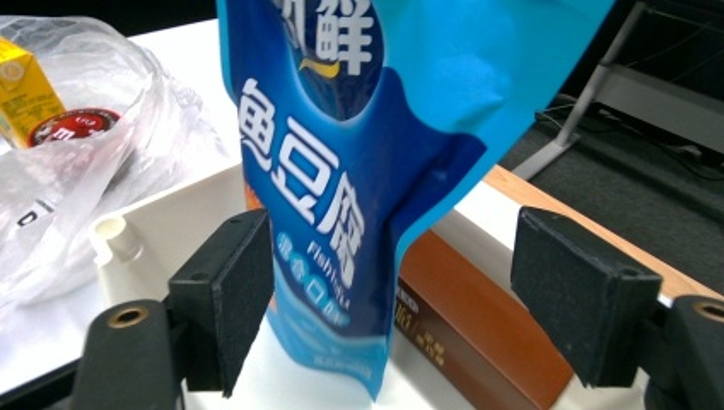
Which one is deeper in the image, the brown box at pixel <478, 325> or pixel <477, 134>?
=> The brown box at pixel <478, 325>
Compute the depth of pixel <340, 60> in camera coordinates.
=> 12.8 cm
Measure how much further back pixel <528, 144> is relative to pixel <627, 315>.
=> 155.6 cm
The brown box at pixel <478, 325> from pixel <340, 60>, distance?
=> 17.2 cm
